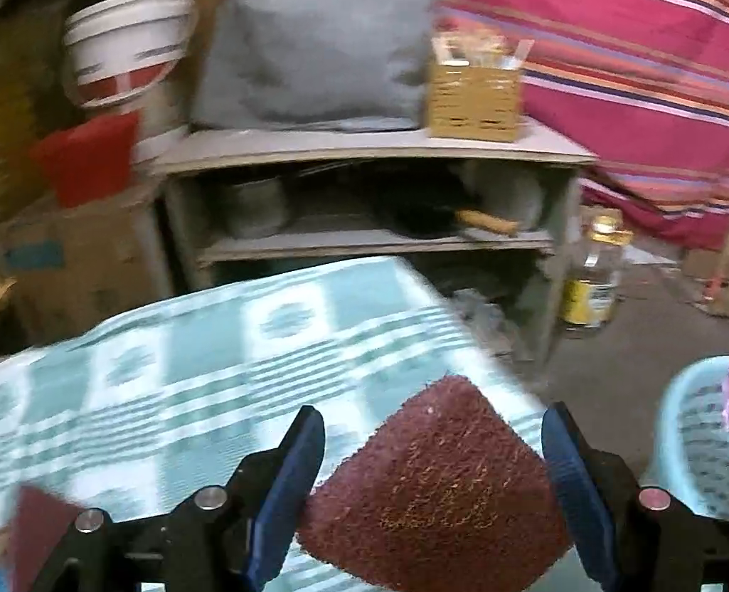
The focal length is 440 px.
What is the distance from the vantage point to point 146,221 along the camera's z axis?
63.0 centimetres

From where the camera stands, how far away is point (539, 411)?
0.969 feet

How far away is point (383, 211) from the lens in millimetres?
850

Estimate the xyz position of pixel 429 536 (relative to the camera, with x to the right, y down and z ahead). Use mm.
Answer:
(13, 56, 90)

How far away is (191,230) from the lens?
30.38 inches

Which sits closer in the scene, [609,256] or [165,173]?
[165,173]

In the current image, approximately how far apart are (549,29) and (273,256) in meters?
0.818

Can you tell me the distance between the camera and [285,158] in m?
0.669

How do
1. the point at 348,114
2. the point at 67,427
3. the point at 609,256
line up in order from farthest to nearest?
the point at 609,256
the point at 348,114
the point at 67,427

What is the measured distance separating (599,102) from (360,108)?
664mm

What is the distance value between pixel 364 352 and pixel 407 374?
1.75 inches

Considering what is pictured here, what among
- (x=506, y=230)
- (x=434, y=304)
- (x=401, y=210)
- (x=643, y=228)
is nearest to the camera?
(x=434, y=304)

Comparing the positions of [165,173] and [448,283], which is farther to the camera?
[448,283]

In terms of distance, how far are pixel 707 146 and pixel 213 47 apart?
1.394 meters

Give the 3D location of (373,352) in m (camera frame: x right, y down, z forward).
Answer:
(0.007, 0.046, 0.361)

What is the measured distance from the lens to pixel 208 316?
407 millimetres

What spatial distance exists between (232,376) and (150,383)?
77 mm

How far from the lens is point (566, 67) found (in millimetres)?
892

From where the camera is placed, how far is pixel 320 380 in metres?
0.340

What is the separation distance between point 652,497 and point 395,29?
2.493 feet

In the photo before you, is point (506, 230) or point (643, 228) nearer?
point (506, 230)

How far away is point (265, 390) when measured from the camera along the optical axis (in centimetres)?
33.4

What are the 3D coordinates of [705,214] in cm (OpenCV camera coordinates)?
(116.3, -29.5, 116.4)
